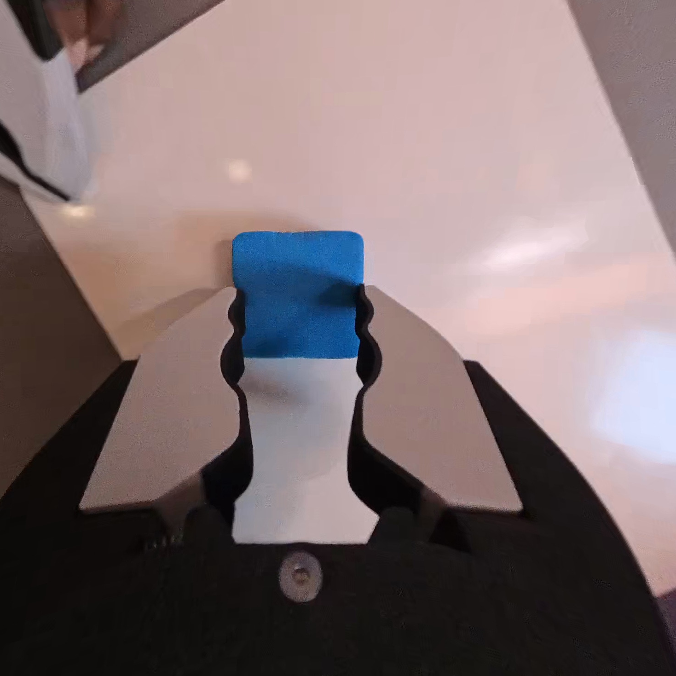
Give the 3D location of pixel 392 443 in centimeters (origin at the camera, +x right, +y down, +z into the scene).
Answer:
(1.0, 2.0, 7.5)

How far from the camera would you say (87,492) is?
2.41 inches

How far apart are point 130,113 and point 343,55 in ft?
0.30

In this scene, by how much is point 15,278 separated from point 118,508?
15.2 cm

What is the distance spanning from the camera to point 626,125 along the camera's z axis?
161 millimetres

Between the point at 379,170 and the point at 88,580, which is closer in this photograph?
the point at 88,580

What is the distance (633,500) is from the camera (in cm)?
19.2

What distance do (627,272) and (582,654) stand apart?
0.17 metres

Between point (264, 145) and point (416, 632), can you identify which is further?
point (264, 145)

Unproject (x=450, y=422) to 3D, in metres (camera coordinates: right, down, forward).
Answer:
(0.022, 0.017, 0.080)

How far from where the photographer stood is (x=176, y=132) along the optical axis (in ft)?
0.48

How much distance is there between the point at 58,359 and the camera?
159 millimetres

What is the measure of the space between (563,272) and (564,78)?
0.08 meters

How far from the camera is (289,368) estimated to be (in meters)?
0.17

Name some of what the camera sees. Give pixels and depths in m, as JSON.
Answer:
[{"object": "whiteboard", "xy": [409, 113], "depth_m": 0.153}, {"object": "blue eraser", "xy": [297, 257], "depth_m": 0.137}]

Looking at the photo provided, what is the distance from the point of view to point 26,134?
111 millimetres

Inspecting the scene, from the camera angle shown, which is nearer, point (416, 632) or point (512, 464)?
point (416, 632)

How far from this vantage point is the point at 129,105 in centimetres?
14.2
